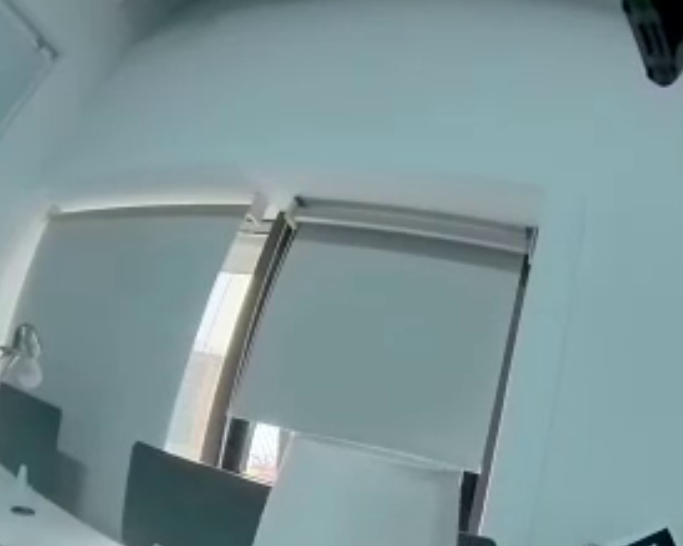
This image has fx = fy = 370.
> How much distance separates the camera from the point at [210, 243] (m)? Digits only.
1.358
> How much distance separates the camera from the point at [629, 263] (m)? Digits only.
0.724
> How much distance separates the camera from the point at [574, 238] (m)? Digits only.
0.803
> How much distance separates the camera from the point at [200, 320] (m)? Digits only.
1.201
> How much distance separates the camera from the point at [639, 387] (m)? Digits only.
0.573
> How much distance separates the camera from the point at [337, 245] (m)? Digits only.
1.230
